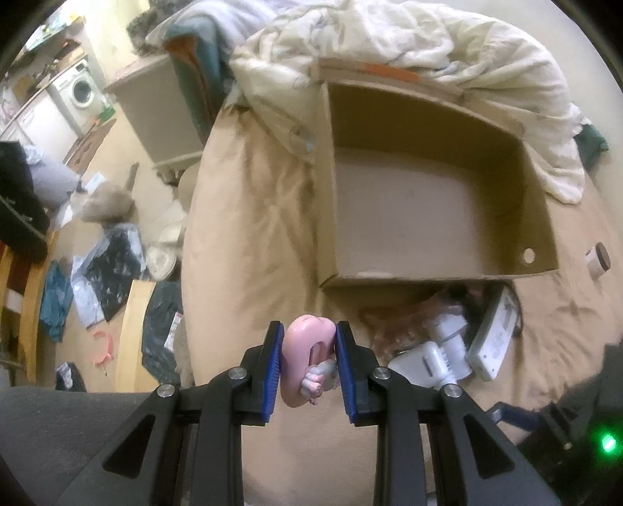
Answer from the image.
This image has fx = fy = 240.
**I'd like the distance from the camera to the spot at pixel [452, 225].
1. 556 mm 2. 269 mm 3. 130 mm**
2

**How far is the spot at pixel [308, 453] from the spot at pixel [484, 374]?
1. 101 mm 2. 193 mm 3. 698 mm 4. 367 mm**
2

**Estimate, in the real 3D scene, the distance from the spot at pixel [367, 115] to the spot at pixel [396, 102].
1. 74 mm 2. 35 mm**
2

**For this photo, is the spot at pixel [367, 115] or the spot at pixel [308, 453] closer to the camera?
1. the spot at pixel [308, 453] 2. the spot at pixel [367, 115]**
1

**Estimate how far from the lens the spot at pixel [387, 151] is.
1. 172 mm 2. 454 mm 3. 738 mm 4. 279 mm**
4

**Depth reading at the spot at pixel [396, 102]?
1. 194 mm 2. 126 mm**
1

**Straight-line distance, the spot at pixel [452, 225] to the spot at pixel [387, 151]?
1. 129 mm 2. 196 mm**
1

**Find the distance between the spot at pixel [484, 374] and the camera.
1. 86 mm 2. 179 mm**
2

